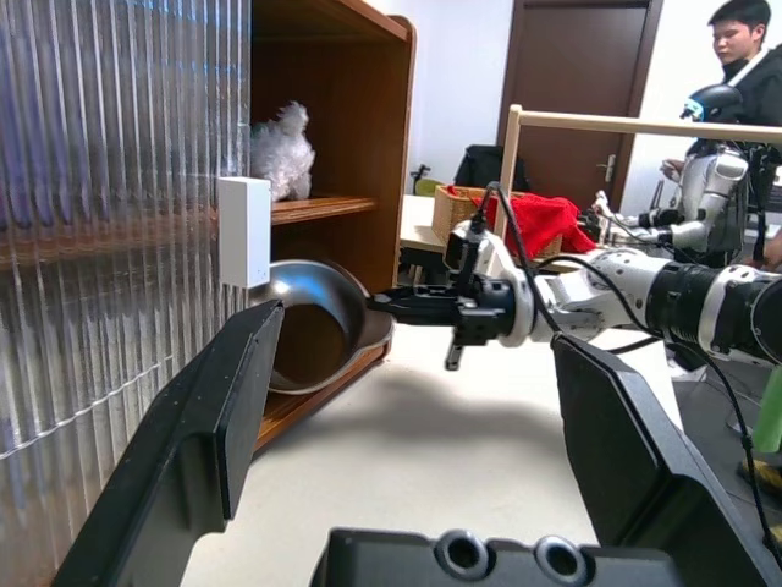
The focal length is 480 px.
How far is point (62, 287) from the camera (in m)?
0.196
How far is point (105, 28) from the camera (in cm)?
19.3
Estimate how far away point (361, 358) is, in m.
0.460
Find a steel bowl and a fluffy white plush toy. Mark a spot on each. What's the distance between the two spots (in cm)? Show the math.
Steel bowl: pixel (330, 327), depth ≈ 37.0 cm
Fluffy white plush toy: pixel (281, 152), depth ≈ 36.5 cm
Offset across the image ≈ 13.8 cm
Depth offset = 37.0 - 36.5 = 0.5 cm
Distance = √(offset across the image² + depth offset²) = √(13.8² + 0.5²) = 13.8 cm
